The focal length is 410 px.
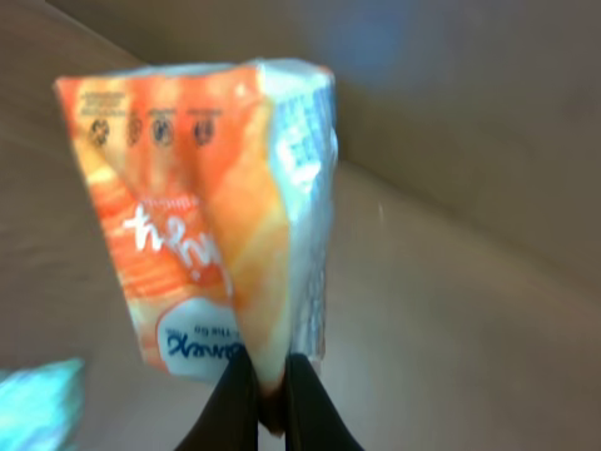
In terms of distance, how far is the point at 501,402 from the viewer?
1.295ft

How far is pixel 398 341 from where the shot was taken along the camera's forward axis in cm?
40.5

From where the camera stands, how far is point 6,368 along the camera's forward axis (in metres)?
0.346

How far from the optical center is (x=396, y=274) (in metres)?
0.434

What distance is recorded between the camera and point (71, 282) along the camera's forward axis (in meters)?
0.384

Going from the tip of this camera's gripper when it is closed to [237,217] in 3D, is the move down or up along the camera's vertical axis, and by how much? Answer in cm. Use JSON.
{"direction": "up", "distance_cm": 3.6}

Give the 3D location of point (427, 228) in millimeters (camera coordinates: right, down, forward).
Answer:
(142, 3, 463)

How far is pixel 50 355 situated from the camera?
356 mm

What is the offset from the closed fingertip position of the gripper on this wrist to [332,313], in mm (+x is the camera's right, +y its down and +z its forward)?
(36, 54, 313)

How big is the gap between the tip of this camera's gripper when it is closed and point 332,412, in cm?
3.0

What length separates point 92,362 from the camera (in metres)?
0.358

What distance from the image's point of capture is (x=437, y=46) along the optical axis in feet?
1.115

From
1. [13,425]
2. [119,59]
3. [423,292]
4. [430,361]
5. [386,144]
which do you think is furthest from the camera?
[119,59]

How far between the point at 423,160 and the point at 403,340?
0.195 meters

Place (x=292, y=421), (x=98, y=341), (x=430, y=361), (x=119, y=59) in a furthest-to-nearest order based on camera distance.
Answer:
(x=119, y=59) → (x=430, y=361) → (x=98, y=341) → (x=292, y=421)

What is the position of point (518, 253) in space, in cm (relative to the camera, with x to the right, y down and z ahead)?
(24.6, 3.2, 46.7)

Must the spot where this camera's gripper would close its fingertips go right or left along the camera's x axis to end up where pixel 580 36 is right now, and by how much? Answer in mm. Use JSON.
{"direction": "right", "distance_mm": 198}

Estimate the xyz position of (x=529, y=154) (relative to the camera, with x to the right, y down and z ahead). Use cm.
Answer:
(21.4, -6.6, 38.8)

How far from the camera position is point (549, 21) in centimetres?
28.8

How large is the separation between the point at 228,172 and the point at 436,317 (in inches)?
15.46

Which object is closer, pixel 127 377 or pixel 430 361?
pixel 127 377

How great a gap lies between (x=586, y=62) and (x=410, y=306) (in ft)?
0.832

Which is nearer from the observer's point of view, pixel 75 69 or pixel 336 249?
pixel 336 249

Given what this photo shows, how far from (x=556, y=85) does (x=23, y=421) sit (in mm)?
500

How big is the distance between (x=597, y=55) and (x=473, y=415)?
12.43 inches

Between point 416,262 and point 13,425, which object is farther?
point 416,262

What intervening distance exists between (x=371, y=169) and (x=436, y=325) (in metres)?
0.188
